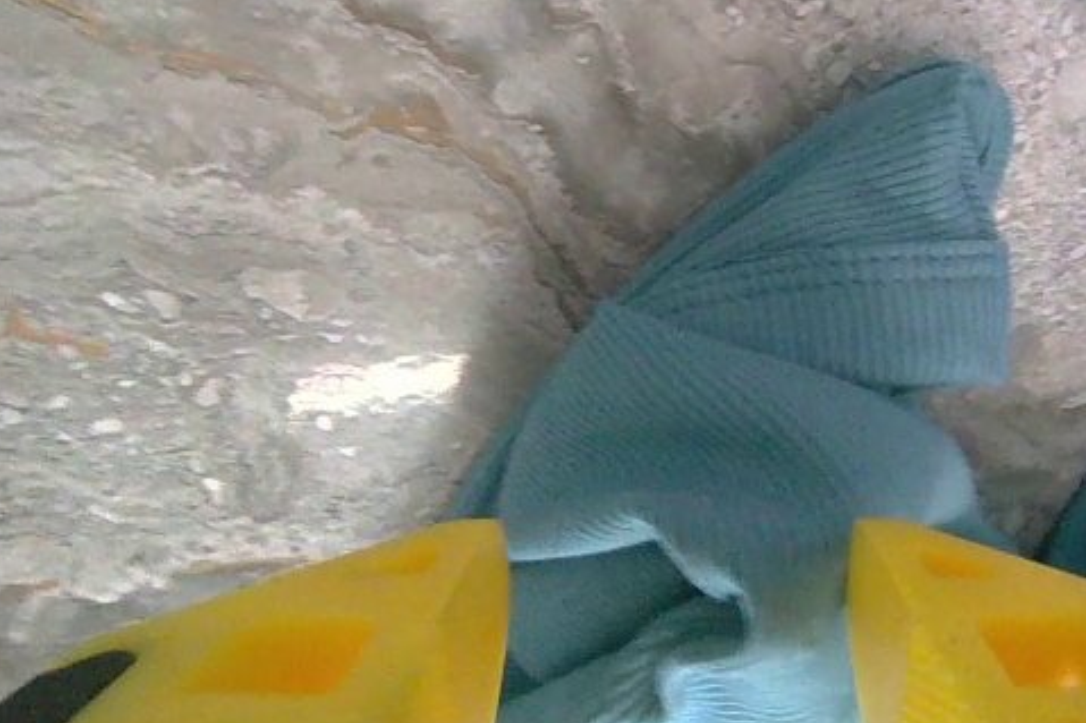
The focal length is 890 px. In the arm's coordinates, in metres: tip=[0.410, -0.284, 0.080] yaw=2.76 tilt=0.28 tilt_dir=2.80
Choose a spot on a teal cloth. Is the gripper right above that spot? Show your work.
Teal cloth: at (681, 483)
Where the gripper would land: (590, 342)
Offset right in the image ≈ 0.007 m
Offset up in the image ≈ -0.009 m
Image right, in the arm's axes = (cos(yaw), sin(yaw)) = (cos(2.76), sin(2.76)) = (-0.928, 0.372)
Image up, in the arm's axes = (-sin(yaw), cos(yaw)) = (-0.372, -0.928)
Move = offset right × image right + offset up × image up = 0.007 × (-0.928, 0.372) + (-0.009) × (-0.372, -0.928) = (-0.003, 0.011) m
Target = tip + move = (0.410, -0.284) + (-0.003, 0.011) = (0.407, -0.273) m
Distance to move = √((-0.003)² + 0.011²) = 0.011 m
Lined up (within 0.02 m)? 0.011 < 0.02, so yes
